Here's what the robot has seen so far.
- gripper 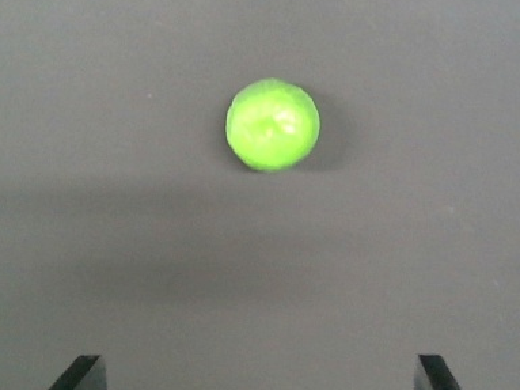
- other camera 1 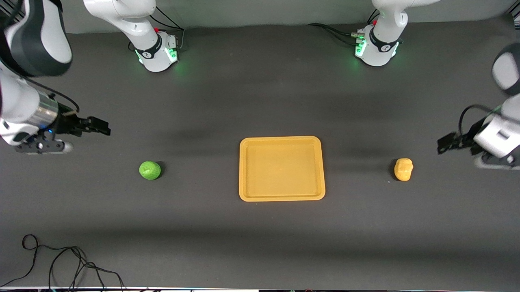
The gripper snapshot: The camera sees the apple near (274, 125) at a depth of 396 millimetres.
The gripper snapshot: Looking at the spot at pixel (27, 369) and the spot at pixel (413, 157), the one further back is the spot at pixel (27, 369).
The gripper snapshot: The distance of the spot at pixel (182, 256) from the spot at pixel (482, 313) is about 297 millimetres.
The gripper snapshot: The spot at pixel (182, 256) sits 516 millimetres from the camera.
